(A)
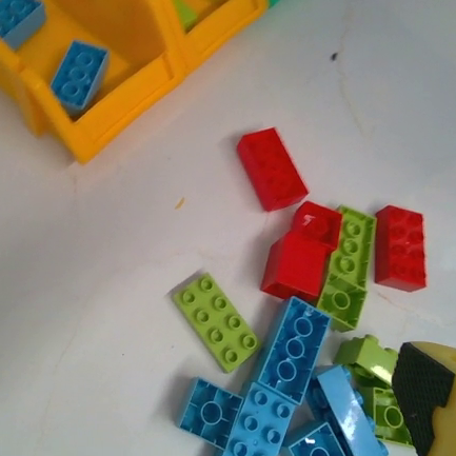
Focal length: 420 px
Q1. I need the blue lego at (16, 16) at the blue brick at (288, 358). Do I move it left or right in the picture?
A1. right

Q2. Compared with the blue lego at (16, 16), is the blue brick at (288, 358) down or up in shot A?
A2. down

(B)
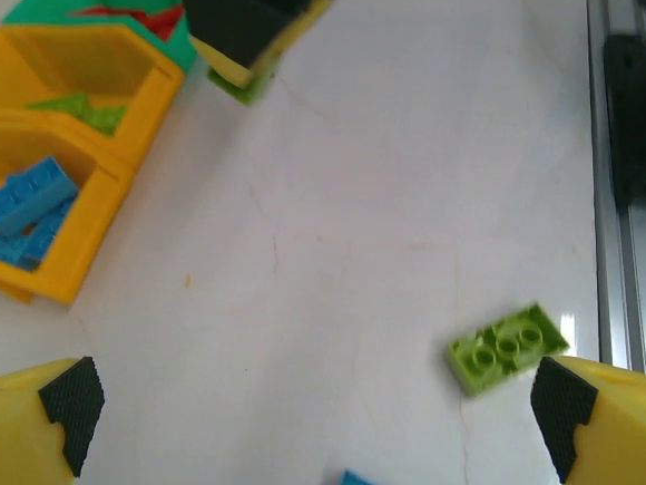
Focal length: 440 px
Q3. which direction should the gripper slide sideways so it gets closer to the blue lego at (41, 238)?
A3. left

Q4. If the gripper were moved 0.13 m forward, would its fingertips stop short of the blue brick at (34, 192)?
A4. Yes.

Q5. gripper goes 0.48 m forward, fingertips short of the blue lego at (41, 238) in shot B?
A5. No.

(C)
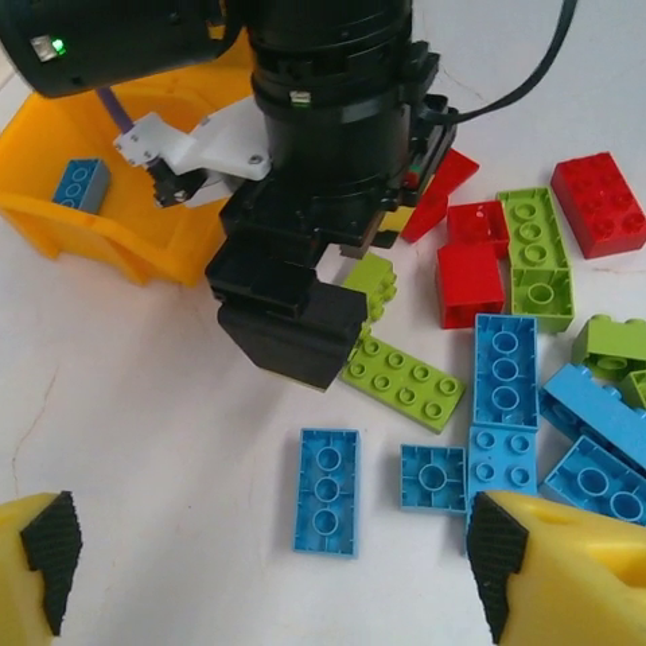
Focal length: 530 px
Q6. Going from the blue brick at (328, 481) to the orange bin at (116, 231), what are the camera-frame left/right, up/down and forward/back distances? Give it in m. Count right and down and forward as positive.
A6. -0.125, -0.139, 0.043

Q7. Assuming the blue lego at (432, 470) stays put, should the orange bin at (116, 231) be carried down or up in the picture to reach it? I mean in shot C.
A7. down

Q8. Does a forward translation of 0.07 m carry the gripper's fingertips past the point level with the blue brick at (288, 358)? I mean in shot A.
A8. No.

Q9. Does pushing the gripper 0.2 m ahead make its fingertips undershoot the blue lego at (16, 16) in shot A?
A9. Yes.

